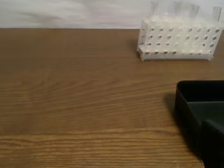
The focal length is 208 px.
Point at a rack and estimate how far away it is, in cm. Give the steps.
Pixel: (179, 39)
Endpoints: (139, 31), (221, 31)
Size in the image = 221 - 139 = 82 px
True size ~ 18.2 cm
Distance = focal length * true size / size in the image = 208 * 18.2 / 82 = 46.2 cm
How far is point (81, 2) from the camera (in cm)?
59.5
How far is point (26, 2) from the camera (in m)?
0.578
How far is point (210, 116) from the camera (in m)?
0.340
